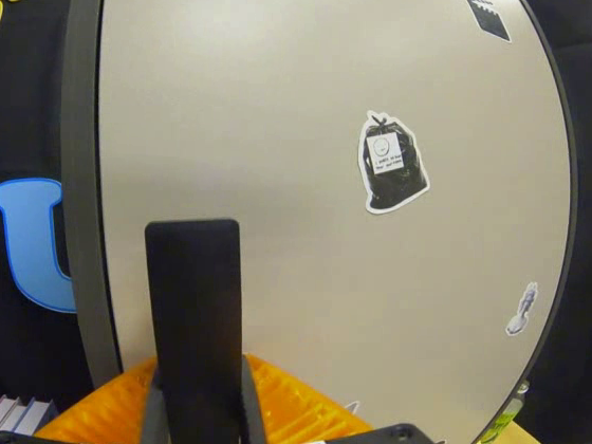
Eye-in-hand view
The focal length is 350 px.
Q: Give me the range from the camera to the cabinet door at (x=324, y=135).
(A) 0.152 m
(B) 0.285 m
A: (A) 0.152 m
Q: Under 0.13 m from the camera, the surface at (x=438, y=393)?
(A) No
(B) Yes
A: (A) No
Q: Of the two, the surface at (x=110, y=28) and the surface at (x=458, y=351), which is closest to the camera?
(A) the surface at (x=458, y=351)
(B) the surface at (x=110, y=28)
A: (B) the surface at (x=110, y=28)
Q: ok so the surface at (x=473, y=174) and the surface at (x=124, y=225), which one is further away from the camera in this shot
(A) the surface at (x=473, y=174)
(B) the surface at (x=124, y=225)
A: (A) the surface at (x=473, y=174)
